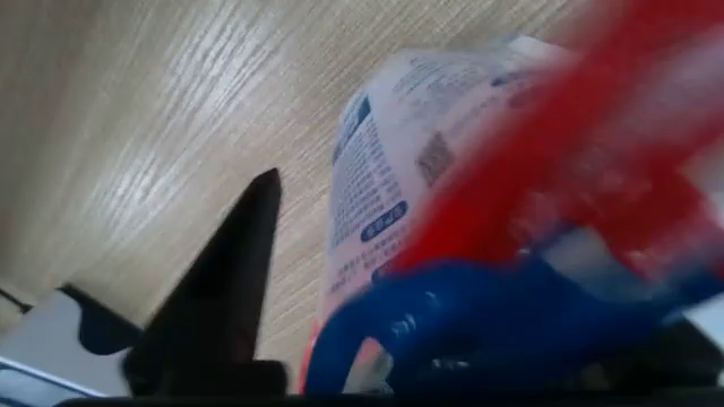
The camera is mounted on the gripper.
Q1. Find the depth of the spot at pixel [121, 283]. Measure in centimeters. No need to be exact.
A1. The depth is 30 centimetres.

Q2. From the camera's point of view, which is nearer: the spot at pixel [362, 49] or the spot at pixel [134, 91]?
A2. Should be the spot at pixel [362, 49].

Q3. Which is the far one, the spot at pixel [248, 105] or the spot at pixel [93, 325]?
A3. The spot at pixel [93, 325] is deeper.

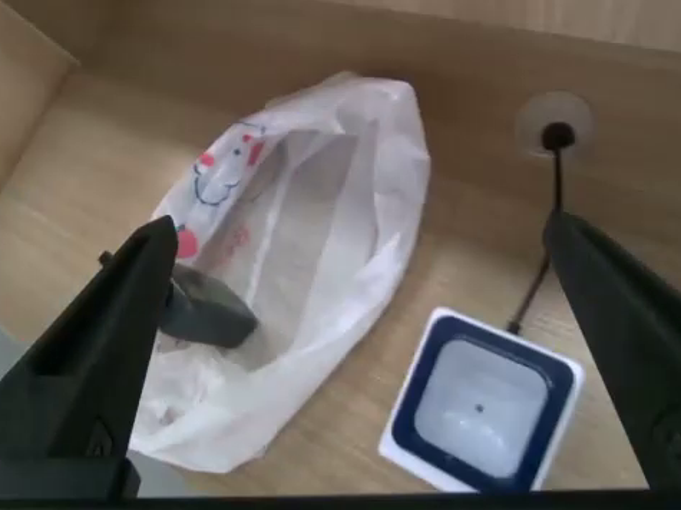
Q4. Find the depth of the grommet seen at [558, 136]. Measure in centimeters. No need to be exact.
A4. The depth is 36 centimetres.

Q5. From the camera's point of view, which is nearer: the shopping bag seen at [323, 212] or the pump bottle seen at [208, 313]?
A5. Should be the pump bottle.

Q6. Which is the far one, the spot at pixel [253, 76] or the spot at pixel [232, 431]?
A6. The spot at pixel [253, 76] is deeper.

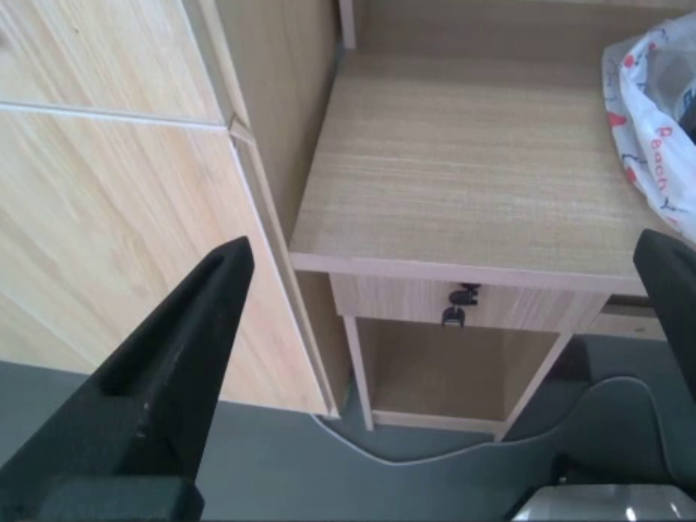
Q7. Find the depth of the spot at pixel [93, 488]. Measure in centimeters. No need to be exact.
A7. The depth is 7 centimetres.

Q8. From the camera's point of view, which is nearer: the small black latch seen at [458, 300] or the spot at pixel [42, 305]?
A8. Should be the small black latch seen at [458, 300].

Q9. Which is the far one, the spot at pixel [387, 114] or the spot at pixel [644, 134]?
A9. The spot at pixel [387, 114] is deeper.

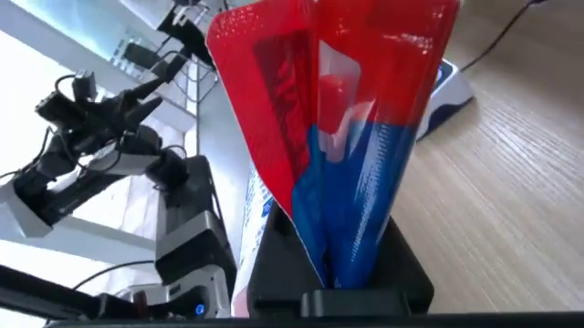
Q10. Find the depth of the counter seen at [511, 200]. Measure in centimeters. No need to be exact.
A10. The depth is 35 centimetres.

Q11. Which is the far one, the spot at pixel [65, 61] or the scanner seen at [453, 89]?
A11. The spot at pixel [65, 61] is deeper.

